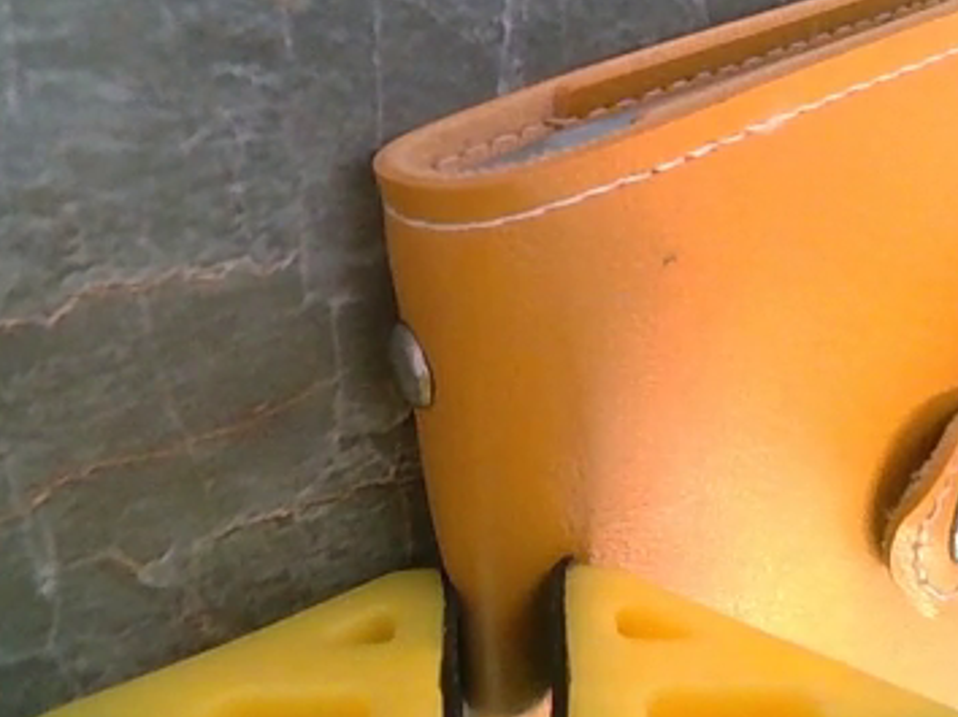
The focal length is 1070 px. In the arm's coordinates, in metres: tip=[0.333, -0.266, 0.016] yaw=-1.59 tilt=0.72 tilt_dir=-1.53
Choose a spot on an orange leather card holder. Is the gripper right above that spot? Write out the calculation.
Orange leather card holder: pixel (742, 309)
Going straight down, the gripper lands at: (501, 623)
Offset right in the picture ≈ 0.017 m
Offset up in the picture ≈ 0.029 m
Picture right, in the arm's axes = (cos(yaw), sin(yaw)) = (cos(-1.59), sin(-1.59)) = (-0.019, -1.000)
Picture up, in the arm's axes = (-sin(yaw), cos(yaw)) = (1.000, -0.019)
Move = offset right · picture right + offset up · picture up = 0.017 · (-0.019, -1.000) + 0.029 · (1.000, -0.019) = (0.029, -0.018) m
Target = tip + move = (0.333, -0.266) + (0.029, -0.018) = (0.362, -0.284) m
Length of the move = √(0.029² + (-0.018)²) = 0.034 m
Lined up (within 0.02 m)? 0.034 ≥ 0.02, so no
